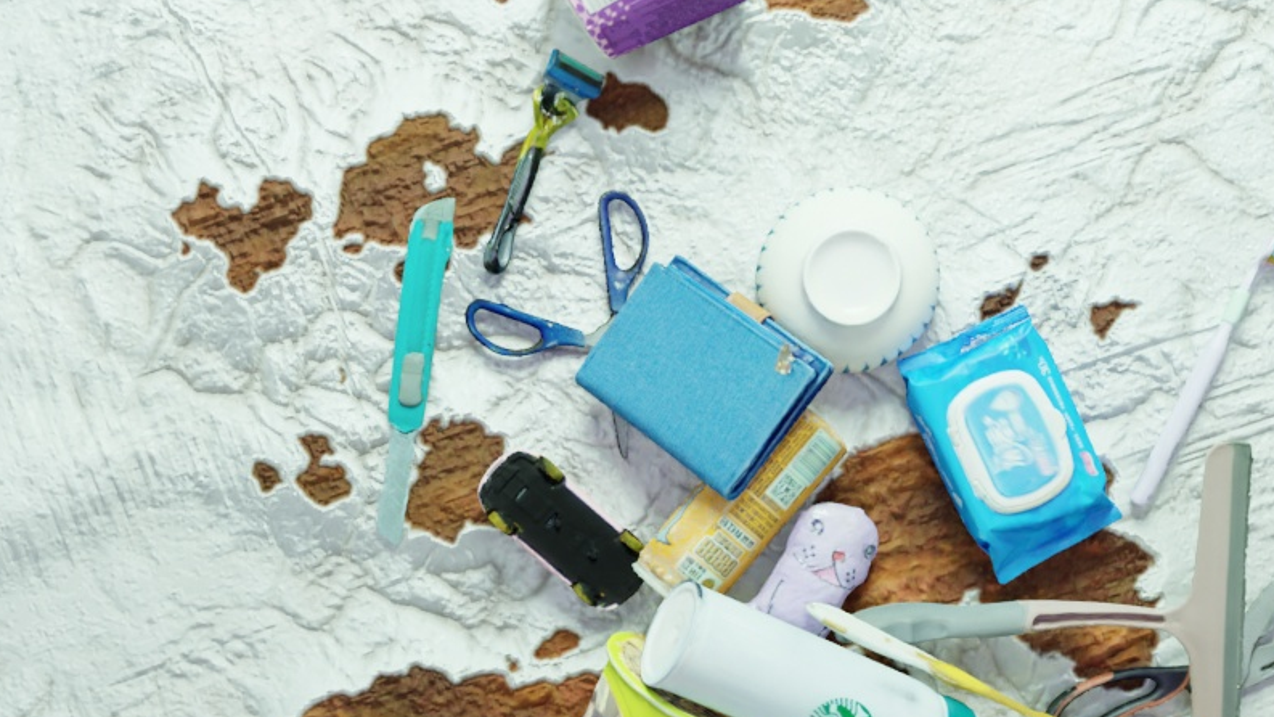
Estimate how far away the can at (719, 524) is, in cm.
91.8
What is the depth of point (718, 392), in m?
0.878
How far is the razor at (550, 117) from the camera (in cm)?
92.3
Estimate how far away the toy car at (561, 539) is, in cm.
93.7
